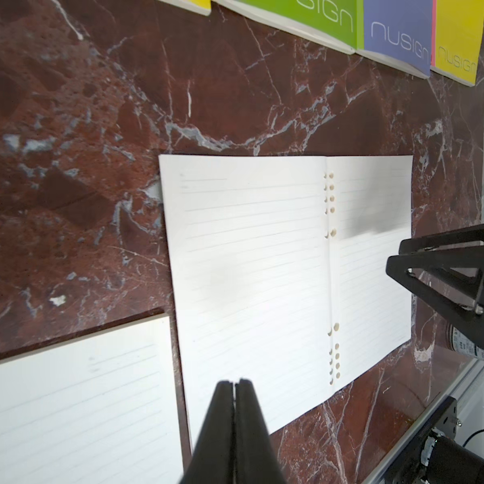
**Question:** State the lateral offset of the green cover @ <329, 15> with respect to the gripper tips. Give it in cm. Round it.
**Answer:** Roughly 8 cm to the right.

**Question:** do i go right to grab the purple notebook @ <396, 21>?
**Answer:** yes

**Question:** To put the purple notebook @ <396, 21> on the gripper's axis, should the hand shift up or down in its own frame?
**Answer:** Move up.

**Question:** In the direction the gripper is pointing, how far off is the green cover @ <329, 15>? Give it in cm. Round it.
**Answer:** Looks like 20 cm.

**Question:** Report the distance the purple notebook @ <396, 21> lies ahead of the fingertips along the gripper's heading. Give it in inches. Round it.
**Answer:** 11 in from the fingertips.

